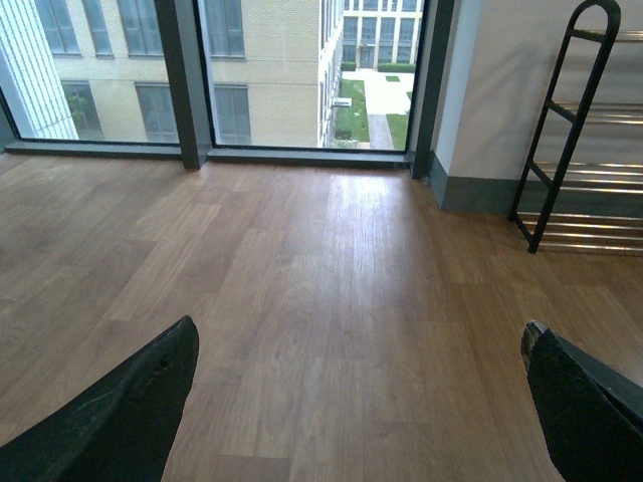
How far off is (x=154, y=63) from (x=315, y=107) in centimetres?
63.7

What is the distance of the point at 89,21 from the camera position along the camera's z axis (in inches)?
57.90

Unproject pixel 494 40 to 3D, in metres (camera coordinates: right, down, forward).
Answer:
(0.436, -0.518, 1.003)

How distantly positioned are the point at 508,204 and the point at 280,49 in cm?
96.1

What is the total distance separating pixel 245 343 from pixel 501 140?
0.898 metres

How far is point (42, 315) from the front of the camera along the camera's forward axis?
0.822 m

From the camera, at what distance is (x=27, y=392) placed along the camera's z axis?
2.181ft

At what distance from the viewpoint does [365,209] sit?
1.244m

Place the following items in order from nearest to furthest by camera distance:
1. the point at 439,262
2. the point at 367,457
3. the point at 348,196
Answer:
the point at 367,457 < the point at 439,262 < the point at 348,196

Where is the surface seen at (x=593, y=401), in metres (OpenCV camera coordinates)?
(0.051, 0.029, 0.075)

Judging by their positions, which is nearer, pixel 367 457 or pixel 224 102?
pixel 367 457

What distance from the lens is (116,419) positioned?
6.7 cm

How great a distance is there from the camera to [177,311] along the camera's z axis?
0.836 meters

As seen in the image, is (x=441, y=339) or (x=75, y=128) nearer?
(x=441, y=339)

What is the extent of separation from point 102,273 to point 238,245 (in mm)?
327

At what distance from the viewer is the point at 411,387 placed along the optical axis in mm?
686

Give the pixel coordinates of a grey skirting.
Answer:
(472, 194)

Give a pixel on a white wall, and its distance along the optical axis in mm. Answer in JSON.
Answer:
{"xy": [492, 90], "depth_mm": 1071}

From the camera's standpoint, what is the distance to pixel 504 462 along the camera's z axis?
578 mm
